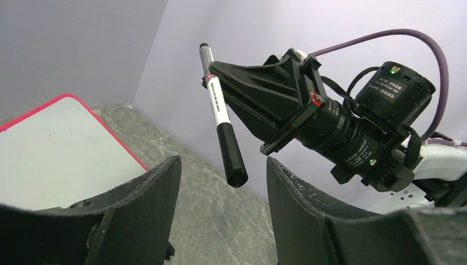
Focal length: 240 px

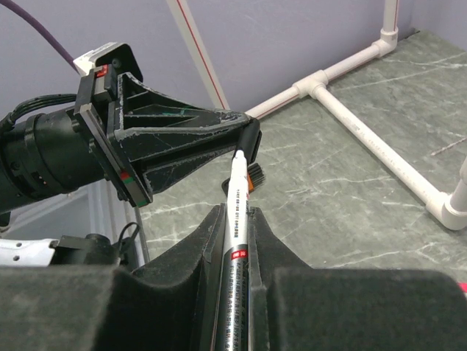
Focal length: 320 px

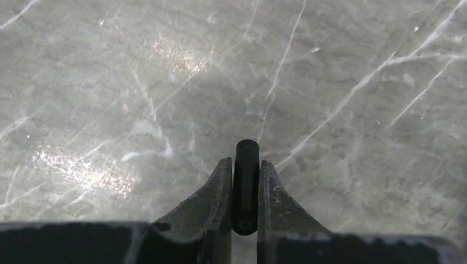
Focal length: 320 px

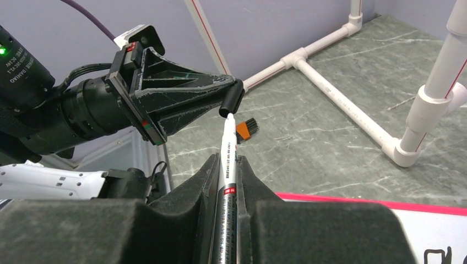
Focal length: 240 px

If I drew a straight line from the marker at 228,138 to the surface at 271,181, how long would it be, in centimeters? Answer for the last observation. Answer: 34.1 centimeters
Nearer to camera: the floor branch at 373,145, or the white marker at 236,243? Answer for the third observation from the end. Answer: the white marker
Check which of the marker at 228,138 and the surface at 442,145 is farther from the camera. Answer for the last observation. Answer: the surface at 442,145
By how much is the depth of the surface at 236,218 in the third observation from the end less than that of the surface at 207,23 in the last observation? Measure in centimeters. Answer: 35.8 centimeters
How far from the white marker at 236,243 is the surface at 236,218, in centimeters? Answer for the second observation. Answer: 1.5 centimeters
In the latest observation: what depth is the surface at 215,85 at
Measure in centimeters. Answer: 20.5 centimeters
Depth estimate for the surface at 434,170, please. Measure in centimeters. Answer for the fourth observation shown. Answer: 39.1 centimeters
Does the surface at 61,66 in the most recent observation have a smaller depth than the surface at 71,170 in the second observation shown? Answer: no
